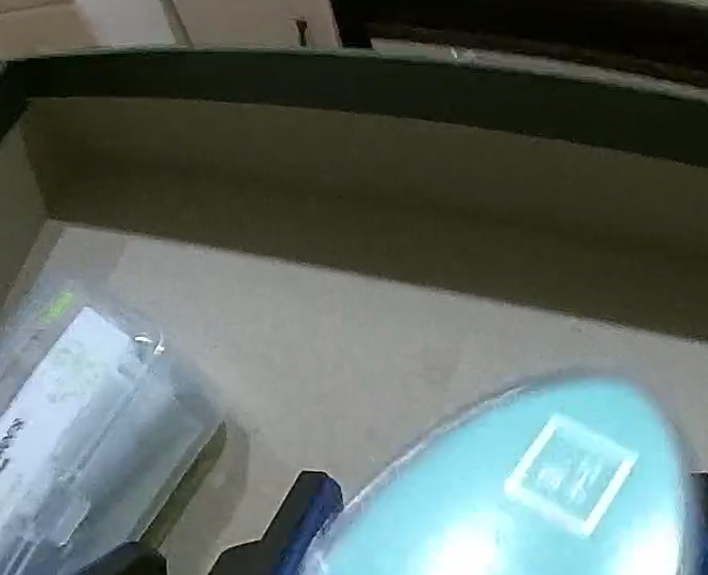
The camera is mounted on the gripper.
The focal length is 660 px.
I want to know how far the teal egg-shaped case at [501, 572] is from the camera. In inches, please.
Around 3.2 inches.
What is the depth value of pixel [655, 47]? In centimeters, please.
Around 74.7 centimeters.
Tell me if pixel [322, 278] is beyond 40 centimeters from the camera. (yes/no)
No.
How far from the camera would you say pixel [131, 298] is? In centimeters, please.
Around 19.5 centimeters.
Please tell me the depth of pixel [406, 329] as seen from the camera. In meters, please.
Around 0.166 meters.
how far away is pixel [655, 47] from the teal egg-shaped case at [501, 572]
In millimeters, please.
Around 833 millimeters.
